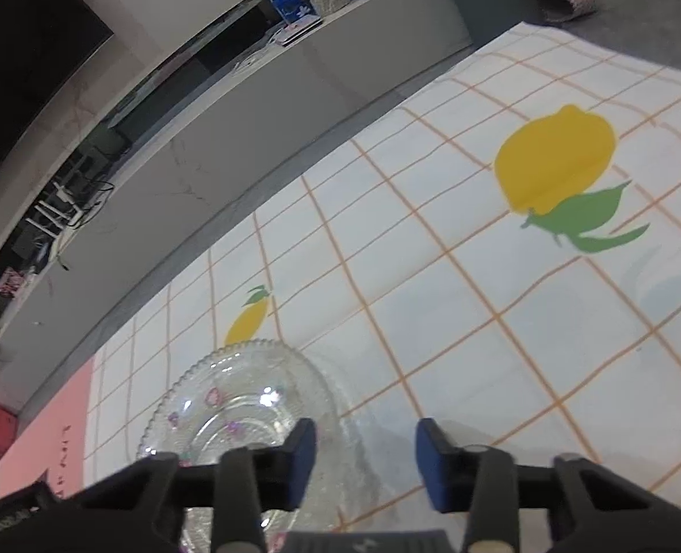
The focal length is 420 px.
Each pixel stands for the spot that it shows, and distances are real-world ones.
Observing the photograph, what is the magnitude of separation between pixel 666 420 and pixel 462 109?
0.788 ft

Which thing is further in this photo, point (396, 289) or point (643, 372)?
point (396, 289)

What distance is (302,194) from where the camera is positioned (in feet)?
1.06

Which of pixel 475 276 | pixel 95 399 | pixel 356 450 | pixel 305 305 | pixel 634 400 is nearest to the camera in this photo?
pixel 634 400

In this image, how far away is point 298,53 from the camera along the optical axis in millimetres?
1126

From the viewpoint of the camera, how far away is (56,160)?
128.3 cm

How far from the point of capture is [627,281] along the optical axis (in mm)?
148

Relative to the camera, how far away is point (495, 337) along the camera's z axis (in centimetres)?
16.8

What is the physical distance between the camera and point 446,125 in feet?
0.92

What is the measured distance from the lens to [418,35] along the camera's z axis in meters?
1.16

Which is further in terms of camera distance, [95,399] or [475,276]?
[95,399]

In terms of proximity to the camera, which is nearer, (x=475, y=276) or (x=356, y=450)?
(x=356, y=450)

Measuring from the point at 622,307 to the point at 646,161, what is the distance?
0.298 feet

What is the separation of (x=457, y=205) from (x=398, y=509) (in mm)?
156

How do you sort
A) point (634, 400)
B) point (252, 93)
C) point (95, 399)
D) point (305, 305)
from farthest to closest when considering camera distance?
point (252, 93) > point (95, 399) > point (305, 305) > point (634, 400)

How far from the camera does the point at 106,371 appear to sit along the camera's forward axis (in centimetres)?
33.9

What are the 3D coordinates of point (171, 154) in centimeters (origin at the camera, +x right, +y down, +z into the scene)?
(-51.1, -37.8, 119.9)

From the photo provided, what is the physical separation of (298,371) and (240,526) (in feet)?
0.48

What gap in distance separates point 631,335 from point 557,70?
21.5 centimetres

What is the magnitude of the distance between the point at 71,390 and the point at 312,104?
1088 millimetres

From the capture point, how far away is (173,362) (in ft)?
0.93

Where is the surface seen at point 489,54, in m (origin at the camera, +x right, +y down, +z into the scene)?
(0.123, -0.195, 0.320)

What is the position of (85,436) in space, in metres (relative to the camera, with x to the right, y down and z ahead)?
(-0.220, 0.128, 0.302)
